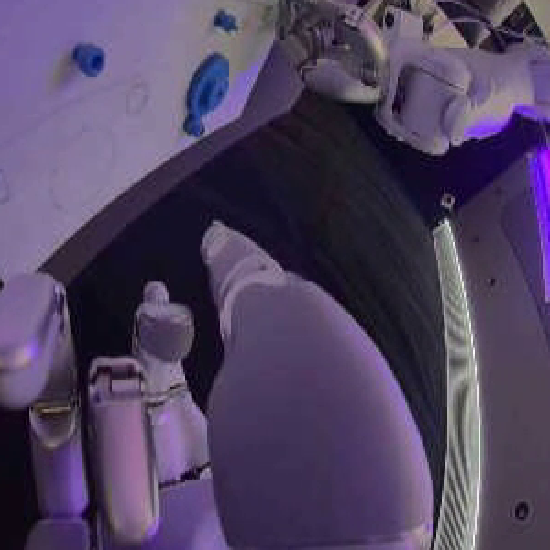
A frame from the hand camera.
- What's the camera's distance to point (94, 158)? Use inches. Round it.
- 6 in
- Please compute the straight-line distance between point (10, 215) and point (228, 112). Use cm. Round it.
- 32 cm
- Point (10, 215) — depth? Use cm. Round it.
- 10 cm
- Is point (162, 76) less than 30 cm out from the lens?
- Yes
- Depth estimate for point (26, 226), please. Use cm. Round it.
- 12 cm
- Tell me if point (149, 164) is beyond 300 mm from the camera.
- No
